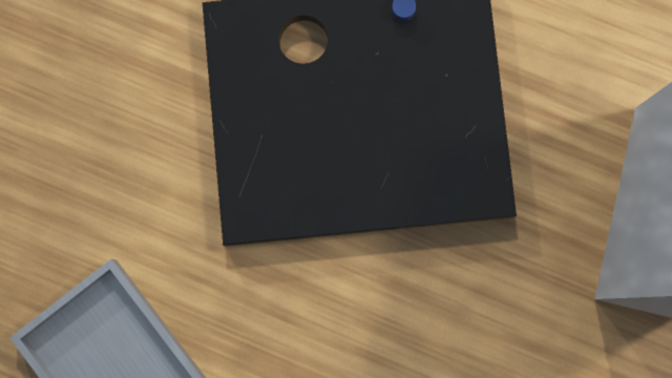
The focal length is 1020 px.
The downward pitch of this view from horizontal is 83 degrees.
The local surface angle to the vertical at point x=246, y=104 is 90 degrees.
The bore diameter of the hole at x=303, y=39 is 2.5 centimetres.
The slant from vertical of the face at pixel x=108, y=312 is 90 degrees.
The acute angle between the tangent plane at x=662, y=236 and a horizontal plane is 90 degrees.
